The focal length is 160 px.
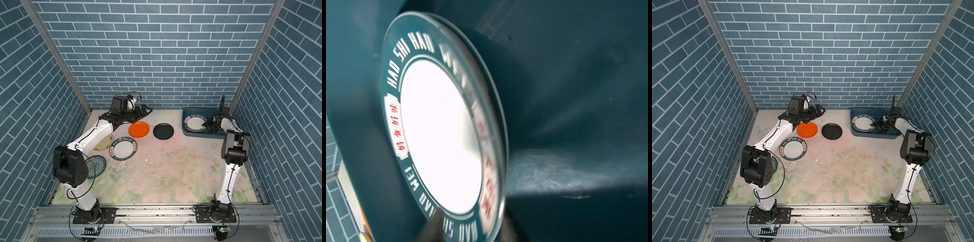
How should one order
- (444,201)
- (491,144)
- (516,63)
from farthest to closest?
(444,201) > (516,63) > (491,144)

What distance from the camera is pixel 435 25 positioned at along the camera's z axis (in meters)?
0.091

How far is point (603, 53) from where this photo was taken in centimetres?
8.4

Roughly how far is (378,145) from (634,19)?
247 mm

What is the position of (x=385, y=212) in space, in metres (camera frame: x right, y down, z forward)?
(-0.123, 0.104, 0.176)

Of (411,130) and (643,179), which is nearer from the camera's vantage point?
(643,179)

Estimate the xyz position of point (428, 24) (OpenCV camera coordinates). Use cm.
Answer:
(-3.7, -5.6, 9.4)

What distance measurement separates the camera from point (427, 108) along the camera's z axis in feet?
0.458

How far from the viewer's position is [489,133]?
85mm

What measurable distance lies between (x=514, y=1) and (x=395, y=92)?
0.438 ft

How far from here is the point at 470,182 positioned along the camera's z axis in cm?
12.2

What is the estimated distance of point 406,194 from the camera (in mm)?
199

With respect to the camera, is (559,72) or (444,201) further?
(444,201)

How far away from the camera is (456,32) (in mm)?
98

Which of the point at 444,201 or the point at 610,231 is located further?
the point at 444,201

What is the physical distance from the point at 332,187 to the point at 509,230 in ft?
3.180

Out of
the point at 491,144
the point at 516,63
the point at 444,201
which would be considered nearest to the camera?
the point at 491,144

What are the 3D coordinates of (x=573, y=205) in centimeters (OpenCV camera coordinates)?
(5.4, 5.0, 10.9)

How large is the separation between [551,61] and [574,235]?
10.6 centimetres

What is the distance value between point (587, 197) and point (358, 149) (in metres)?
0.231

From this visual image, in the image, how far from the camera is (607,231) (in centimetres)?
10.2

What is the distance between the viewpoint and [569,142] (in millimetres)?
102

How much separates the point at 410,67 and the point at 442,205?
124 mm
